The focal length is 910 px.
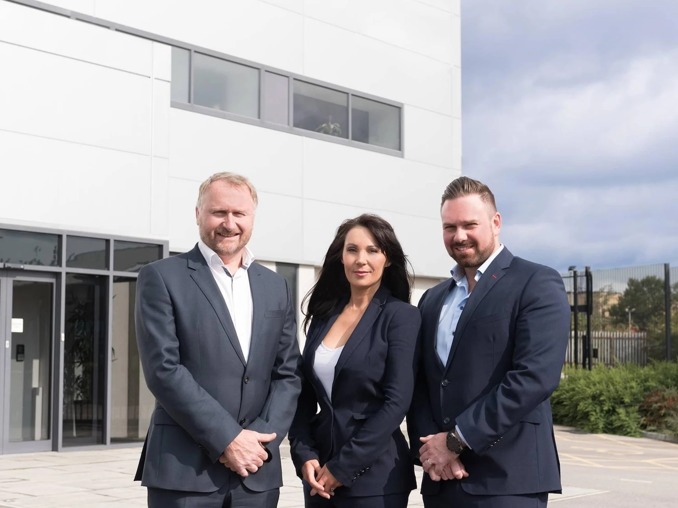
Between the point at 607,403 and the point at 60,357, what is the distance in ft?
30.9

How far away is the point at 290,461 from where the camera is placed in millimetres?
12482

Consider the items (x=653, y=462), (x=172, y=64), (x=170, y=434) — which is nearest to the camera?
(x=170, y=434)

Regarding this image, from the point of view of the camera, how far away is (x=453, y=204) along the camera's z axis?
3.72m

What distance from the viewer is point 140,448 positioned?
13.9 m

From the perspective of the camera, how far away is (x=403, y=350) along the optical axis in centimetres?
377

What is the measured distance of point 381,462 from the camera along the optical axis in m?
3.73

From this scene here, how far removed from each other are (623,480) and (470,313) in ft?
25.3

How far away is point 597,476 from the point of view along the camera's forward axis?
10.8m

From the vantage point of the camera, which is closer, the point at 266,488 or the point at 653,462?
the point at 266,488

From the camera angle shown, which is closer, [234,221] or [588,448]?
[234,221]

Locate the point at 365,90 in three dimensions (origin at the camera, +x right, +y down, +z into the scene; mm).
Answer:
(562, -3542, 19522)

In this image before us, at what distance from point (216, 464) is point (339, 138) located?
51.3ft

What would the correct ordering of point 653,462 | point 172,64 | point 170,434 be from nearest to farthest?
point 170,434 < point 653,462 < point 172,64

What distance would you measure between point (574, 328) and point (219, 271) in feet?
57.0

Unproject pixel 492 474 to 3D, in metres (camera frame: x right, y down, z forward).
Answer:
(0.60, 0.86, 3.53)

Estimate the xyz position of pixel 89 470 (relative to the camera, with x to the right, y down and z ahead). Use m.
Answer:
(-3.02, 2.62, 11.02)

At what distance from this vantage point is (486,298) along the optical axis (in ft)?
12.1

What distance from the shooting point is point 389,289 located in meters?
4.09

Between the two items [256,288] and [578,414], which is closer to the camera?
[256,288]

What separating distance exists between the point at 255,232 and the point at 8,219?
546cm

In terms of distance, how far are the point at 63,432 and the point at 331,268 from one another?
10037 millimetres

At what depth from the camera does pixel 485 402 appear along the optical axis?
3.49 meters
